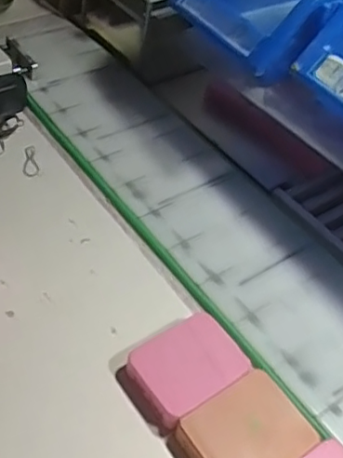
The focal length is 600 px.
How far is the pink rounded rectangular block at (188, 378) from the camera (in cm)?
38.5
